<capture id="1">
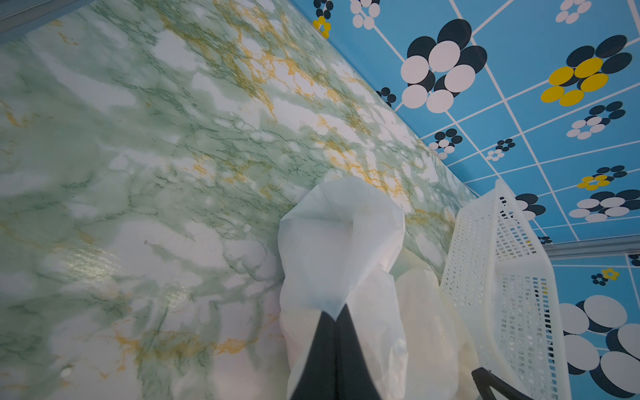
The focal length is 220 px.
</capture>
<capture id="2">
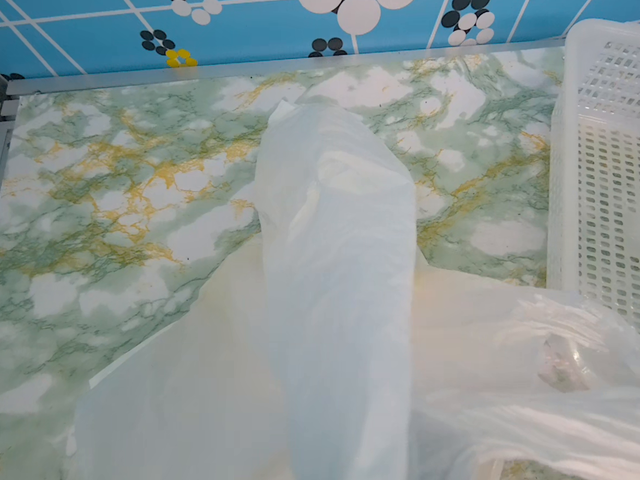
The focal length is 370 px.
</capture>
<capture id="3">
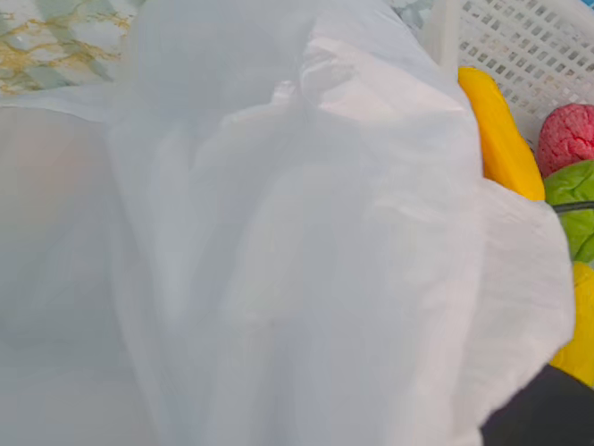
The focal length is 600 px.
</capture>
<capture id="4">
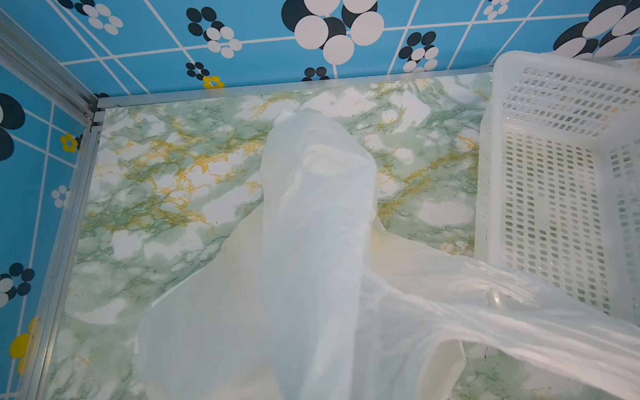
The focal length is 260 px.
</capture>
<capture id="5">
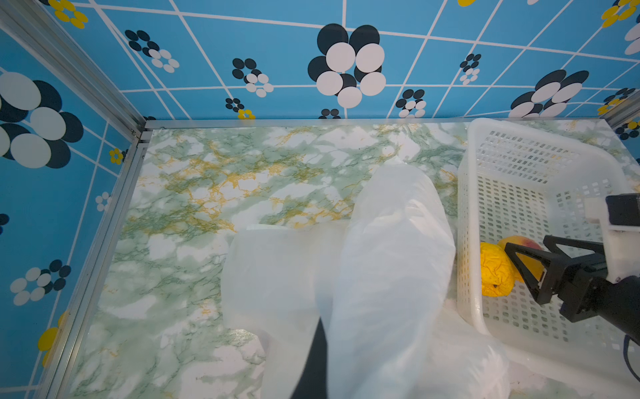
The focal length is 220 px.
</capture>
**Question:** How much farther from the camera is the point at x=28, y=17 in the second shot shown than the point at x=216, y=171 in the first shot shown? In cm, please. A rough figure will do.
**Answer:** 19 cm

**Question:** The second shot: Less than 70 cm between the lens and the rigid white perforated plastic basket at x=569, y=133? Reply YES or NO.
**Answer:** YES

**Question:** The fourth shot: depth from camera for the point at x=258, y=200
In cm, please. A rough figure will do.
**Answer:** 40 cm

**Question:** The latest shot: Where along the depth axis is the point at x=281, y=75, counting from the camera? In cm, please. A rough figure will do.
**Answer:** 44 cm

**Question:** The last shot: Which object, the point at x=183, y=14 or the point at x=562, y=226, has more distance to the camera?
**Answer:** the point at x=562, y=226

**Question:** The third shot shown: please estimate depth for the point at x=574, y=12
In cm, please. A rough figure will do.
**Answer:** 49 cm

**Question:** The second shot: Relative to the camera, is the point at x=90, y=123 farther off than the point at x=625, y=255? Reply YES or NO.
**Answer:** YES

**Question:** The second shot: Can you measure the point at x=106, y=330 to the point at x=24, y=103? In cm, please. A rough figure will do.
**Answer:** 29 cm

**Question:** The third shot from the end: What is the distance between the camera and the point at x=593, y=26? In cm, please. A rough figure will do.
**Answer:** 50 cm

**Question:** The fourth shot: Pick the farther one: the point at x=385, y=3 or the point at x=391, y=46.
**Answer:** the point at x=391, y=46

